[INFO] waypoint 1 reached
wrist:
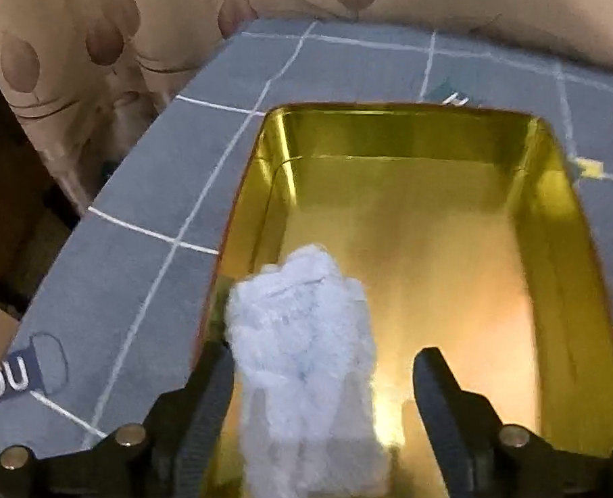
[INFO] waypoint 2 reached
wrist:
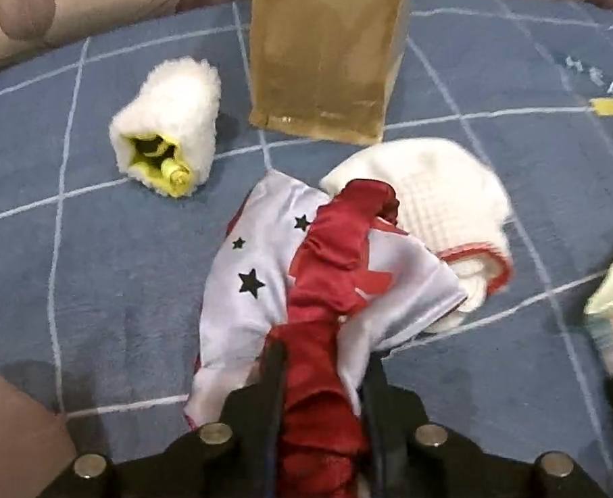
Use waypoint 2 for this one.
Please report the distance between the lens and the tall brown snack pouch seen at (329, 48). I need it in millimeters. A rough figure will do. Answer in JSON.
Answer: {"result_mm": 178}
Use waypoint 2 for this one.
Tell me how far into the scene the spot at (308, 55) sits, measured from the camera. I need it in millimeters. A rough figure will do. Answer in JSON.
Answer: {"result_mm": 185}
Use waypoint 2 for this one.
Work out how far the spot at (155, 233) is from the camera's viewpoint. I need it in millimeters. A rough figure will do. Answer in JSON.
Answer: {"result_mm": 204}
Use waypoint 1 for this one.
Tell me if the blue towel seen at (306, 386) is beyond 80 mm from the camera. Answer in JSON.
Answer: {"result": true}
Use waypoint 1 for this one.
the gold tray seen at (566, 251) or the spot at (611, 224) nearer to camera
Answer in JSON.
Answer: {"result": "gold tray seen at (566, 251)"}
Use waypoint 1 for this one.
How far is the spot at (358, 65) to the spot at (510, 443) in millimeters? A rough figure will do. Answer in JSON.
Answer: {"result_mm": 341}
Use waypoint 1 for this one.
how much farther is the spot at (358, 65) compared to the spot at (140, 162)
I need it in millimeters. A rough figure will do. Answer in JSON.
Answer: {"result_mm": 54}
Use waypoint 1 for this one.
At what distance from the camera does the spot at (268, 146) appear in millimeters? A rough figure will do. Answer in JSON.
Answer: {"result_mm": 244}
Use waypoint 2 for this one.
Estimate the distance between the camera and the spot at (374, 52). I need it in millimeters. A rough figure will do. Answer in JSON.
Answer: {"result_mm": 174}
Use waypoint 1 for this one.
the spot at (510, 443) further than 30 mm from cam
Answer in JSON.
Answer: {"result": true}
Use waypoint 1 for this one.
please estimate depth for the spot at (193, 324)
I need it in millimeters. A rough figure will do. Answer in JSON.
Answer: {"result_mm": 225}
